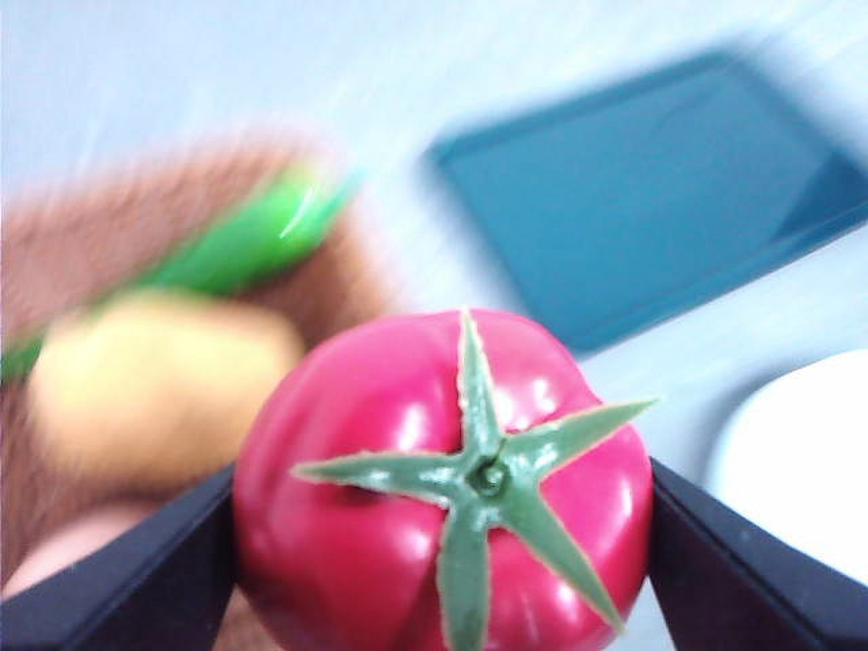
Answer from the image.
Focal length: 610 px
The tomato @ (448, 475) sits 25 mm from the gripper's fingertips.
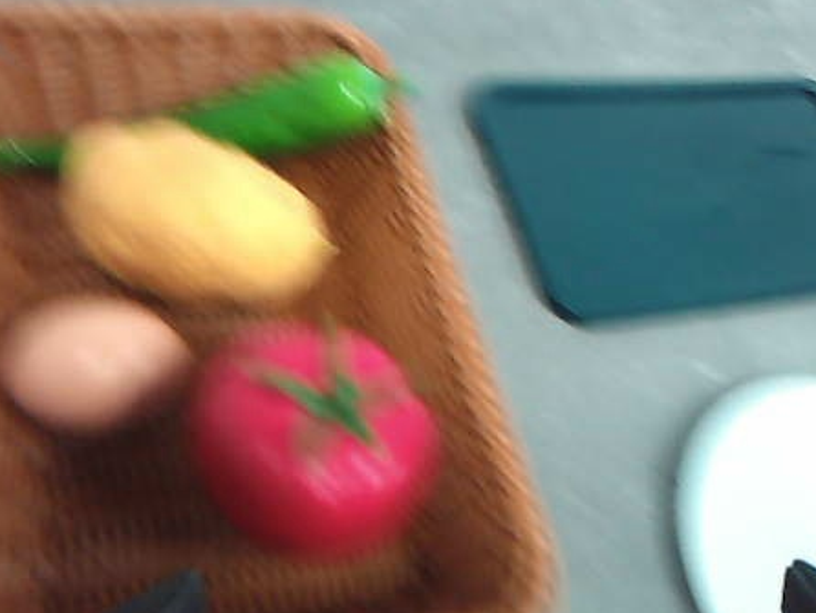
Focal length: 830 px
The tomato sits 158 mm from the gripper's fingertips.
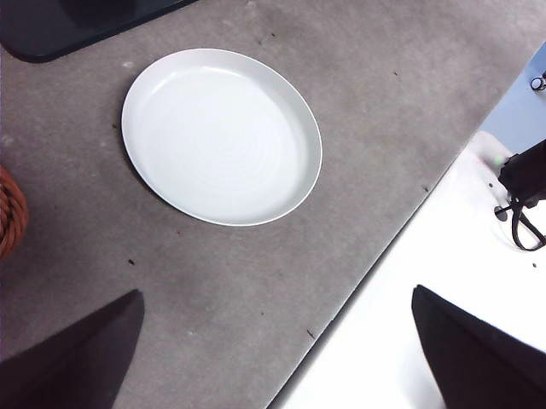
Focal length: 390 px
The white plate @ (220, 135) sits 270 mm from the gripper's fingertips.
